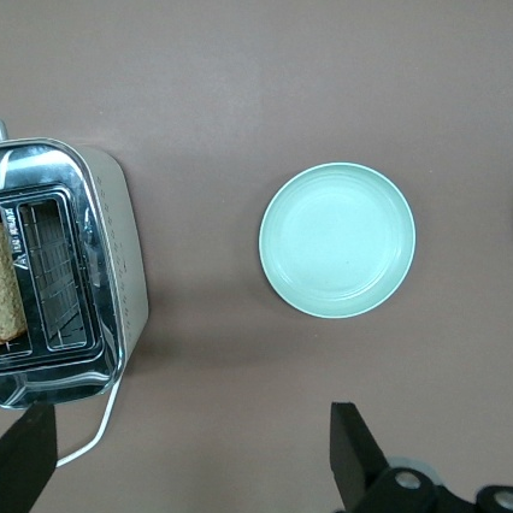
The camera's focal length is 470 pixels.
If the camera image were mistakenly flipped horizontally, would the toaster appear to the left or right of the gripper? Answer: Right.
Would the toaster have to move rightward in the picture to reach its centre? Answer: Yes.
